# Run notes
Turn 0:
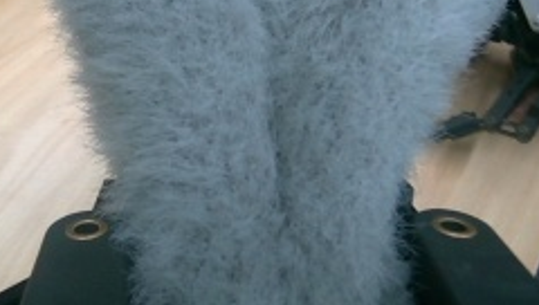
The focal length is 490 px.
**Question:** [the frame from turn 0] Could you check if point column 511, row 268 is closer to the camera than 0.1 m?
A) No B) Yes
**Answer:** B

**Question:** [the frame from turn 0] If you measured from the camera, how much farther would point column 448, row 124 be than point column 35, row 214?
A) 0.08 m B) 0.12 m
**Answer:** A

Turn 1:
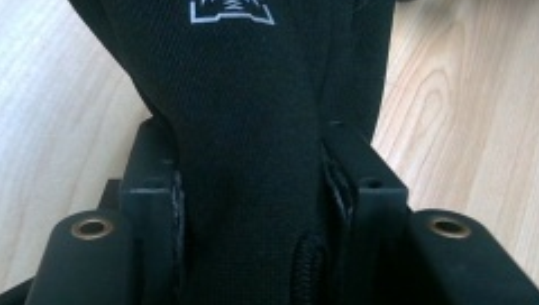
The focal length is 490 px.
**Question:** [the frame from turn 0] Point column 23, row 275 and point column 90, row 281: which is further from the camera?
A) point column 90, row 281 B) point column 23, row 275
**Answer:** B

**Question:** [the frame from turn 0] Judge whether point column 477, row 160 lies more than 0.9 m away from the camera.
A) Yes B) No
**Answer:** B

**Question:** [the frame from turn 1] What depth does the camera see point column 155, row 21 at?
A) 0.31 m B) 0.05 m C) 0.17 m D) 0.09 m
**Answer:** D

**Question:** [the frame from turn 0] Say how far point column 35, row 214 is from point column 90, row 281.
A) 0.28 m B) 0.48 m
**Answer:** A

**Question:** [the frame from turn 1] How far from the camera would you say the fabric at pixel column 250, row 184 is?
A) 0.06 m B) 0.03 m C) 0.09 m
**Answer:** C

